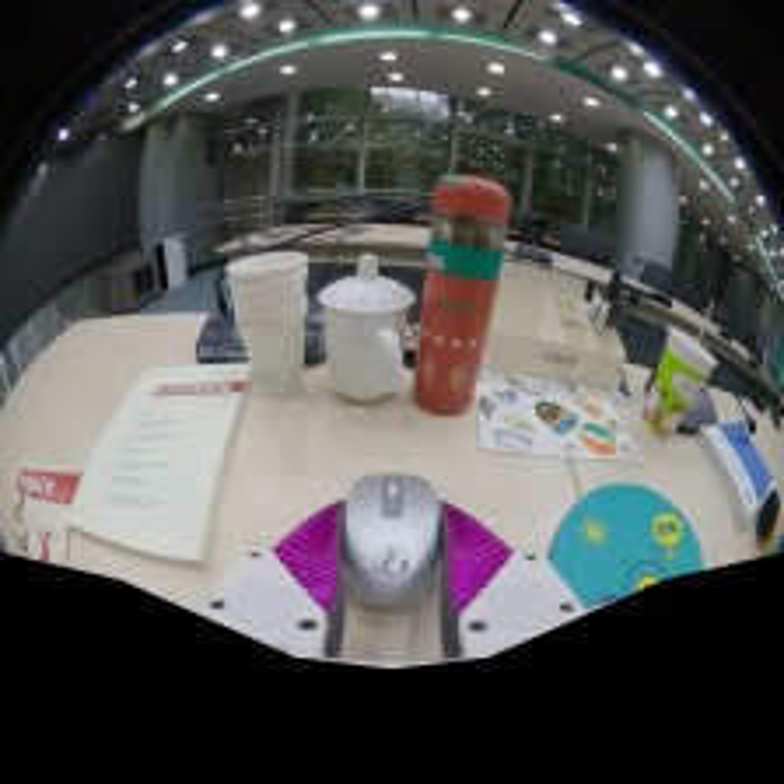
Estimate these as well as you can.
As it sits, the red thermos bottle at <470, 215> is 218 millimetres tall.
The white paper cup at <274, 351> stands 83 millimetres high.
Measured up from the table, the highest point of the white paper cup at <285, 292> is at 131 millimetres.
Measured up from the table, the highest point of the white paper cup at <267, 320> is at 98 millimetres.
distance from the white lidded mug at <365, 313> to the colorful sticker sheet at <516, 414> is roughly 195 millimetres
